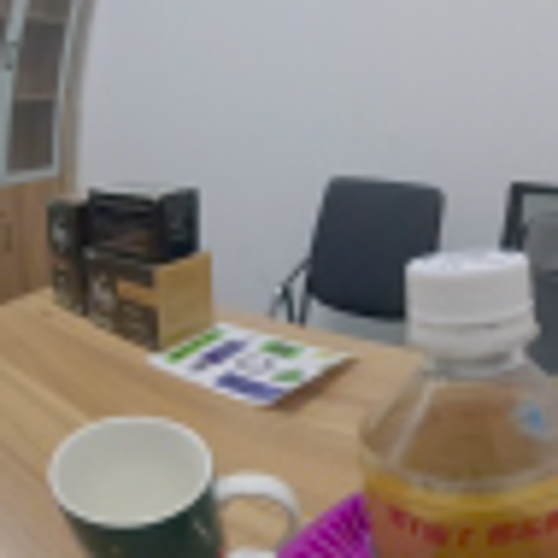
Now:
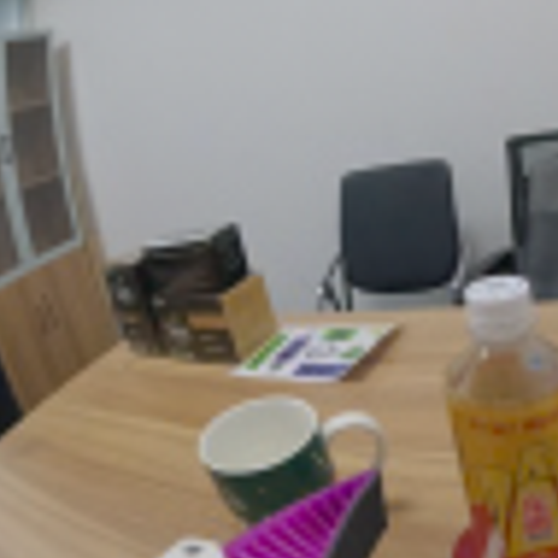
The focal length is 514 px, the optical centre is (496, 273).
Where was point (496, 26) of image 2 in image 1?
[527, 65]
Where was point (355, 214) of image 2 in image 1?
[333, 221]
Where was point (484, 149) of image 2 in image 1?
[482, 190]
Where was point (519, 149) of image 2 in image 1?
[523, 197]
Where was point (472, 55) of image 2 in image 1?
[496, 89]
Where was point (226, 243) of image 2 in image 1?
[177, 209]
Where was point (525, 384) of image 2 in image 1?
moved
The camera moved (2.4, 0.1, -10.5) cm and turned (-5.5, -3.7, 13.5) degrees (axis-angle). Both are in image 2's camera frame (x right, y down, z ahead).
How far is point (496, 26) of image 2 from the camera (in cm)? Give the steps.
Same point in image 1: (527, 65)
Lens distortion: too large to triangulate
Depth by eye ~ 156.4 cm
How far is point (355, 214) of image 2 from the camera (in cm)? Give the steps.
Same point in image 1: (333, 221)
Lens distortion: too large to triangulate
Depth by eye ~ 153.1 cm
